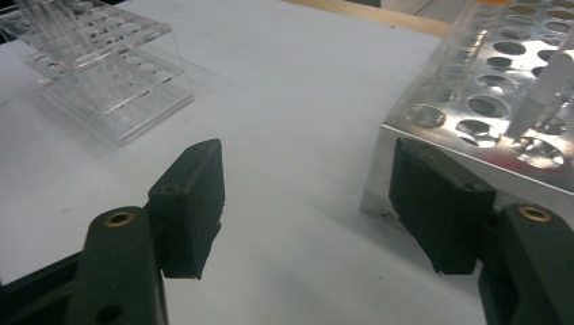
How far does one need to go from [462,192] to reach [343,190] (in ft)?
0.45

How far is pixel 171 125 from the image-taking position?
0.26m

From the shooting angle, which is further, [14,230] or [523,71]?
[14,230]

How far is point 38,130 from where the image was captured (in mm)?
264

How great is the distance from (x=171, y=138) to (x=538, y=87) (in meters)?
0.25

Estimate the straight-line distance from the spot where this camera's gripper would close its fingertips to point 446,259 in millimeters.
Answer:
52

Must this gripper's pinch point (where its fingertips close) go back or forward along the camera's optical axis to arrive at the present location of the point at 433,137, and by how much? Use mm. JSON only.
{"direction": "forward", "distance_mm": 21}

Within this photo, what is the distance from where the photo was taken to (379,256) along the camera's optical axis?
0.17 meters

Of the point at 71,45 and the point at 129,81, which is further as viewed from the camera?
the point at 129,81

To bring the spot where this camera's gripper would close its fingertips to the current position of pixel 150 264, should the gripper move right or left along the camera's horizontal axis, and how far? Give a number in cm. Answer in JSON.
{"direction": "left", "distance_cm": 3.4}

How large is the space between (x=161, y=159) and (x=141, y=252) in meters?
0.19

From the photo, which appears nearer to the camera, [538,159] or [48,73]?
[538,159]

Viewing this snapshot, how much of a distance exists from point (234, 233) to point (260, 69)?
19.6 centimetres

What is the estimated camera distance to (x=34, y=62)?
0.938 feet

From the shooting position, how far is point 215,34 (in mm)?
381

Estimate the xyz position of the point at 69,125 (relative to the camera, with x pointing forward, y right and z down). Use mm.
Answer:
(267, -198, -34)

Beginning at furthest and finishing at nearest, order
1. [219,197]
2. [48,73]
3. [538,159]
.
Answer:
[48,73], [538,159], [219,197]

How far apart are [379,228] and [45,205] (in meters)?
0.23

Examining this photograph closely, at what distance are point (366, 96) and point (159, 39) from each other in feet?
0.91

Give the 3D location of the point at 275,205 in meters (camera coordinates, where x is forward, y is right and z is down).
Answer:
(0.200, -0.008, 0.029)

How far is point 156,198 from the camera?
0.07 meters

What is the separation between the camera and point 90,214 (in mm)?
200

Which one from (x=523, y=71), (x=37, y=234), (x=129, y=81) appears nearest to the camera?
(x=523, y=71)

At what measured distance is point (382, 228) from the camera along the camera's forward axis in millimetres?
185

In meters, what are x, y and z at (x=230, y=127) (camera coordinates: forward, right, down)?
(0.256, -0.049, -0.030)

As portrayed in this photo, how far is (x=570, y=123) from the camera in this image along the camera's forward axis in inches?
5.29

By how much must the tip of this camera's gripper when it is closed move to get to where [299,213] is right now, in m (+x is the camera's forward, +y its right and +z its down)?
(0.082, 0.000, 0.027)
